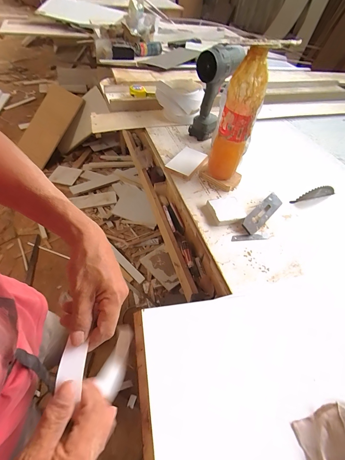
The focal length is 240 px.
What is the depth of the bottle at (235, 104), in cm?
58.2
